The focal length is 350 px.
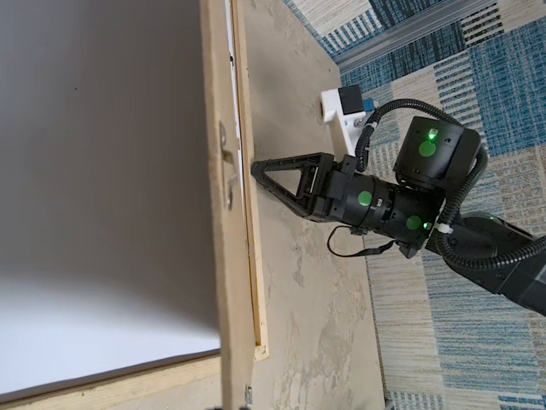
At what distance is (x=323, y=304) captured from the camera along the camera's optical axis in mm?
550

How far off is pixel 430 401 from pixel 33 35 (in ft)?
2.734

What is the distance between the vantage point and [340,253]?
25.61 inches

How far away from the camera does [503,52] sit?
2.417 feet

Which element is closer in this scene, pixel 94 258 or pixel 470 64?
pixel 94 258

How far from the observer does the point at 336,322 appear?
22.80 inches

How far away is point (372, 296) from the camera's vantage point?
799 millimetres

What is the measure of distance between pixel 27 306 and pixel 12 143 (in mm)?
98

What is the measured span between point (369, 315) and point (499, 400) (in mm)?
250

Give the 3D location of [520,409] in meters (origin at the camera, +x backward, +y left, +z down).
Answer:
(-0.645, -0.425, 0.335)

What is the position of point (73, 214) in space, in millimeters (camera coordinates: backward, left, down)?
(-231, 143, 7)

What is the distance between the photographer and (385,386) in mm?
762

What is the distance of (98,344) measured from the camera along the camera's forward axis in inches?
8.88

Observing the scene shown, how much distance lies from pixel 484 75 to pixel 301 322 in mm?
594

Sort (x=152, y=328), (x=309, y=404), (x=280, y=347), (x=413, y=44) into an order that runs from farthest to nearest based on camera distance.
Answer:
(x=413, y=44), (x=309, y=404), (x=280, y=347), (x=152, y=328)

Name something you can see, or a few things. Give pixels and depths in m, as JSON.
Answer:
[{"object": "smooth white sheet", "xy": [19, 172], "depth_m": 0.205}]

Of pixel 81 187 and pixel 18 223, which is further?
pixel 81 187

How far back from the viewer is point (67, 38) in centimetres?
25.7
